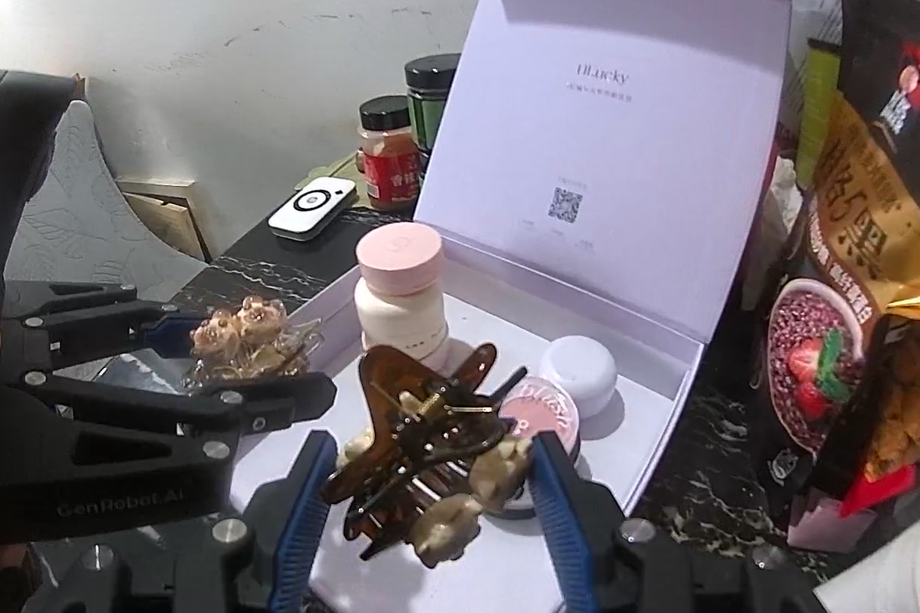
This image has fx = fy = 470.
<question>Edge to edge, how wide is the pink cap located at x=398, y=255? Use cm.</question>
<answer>Roughly 4.9 centimetres</answer>
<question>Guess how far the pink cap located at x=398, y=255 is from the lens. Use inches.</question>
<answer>Roughly 10.3 inches</answer>
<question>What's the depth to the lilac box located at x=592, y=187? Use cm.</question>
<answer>Roughly 26.2 centimetres</answer>
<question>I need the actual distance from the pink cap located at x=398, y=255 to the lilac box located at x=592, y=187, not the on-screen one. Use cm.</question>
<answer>Roughly 12.4 centimetres</answer>
